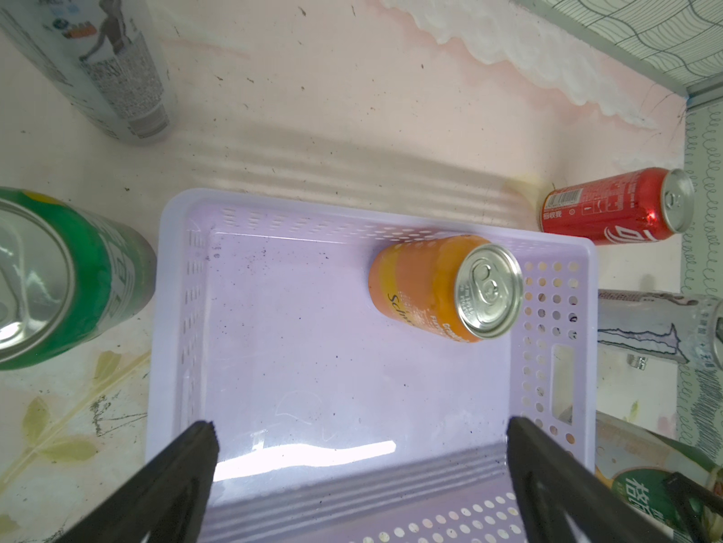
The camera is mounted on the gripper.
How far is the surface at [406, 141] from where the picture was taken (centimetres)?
29.6 centimetres
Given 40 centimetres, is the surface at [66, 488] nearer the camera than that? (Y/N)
Y
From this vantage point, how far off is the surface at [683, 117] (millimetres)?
494 millimetres
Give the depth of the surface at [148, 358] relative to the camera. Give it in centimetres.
21.7 centimetres
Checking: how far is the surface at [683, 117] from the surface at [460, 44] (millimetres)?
458 millimetres
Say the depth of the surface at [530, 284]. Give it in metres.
0.323 metres
